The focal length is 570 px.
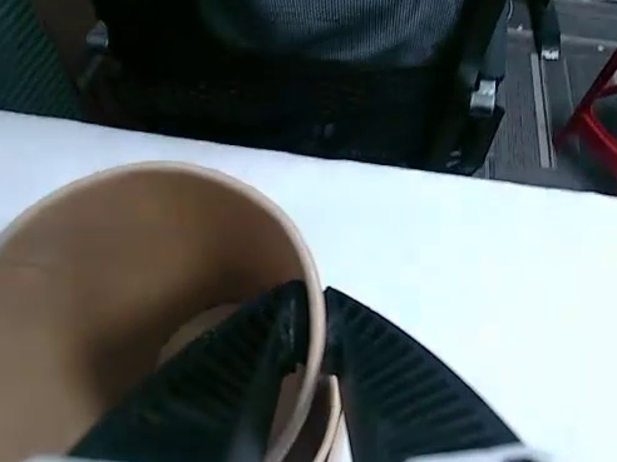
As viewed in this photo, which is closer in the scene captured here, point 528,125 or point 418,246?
point 418,246

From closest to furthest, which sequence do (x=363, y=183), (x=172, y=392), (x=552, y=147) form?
(x=172, y=392) < (x=363, y=183) < (x=552, y=147)

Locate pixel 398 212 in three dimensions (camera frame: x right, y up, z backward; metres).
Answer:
(0.069, 0.014, -0.434)

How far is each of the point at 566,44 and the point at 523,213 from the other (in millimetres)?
1430

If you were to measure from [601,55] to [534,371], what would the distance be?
1532 millimetres

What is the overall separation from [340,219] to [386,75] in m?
0.236

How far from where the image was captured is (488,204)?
17.13 inches

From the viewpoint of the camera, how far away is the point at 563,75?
5.039ft

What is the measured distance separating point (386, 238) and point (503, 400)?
136 mm

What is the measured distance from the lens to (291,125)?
0.658 m

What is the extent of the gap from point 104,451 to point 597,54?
1.815 meters

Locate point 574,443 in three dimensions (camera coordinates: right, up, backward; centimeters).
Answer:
(15.7, -12.5, -33.3)

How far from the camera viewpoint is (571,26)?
167.2cm

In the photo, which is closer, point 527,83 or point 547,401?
point 547,401

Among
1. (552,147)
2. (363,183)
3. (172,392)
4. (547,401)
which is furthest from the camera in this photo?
(552,147)

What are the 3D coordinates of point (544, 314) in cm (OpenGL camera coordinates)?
(16.0, -5.7, -38.1)

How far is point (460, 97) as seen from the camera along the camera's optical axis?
59.5cm

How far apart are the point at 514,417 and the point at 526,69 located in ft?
4.651

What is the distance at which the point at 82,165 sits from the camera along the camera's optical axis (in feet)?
1.545

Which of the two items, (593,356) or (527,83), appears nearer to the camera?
(593,356)

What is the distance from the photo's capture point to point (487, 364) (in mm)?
362

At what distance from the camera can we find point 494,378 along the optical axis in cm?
35.6

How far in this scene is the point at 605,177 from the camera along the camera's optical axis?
132.0 cm
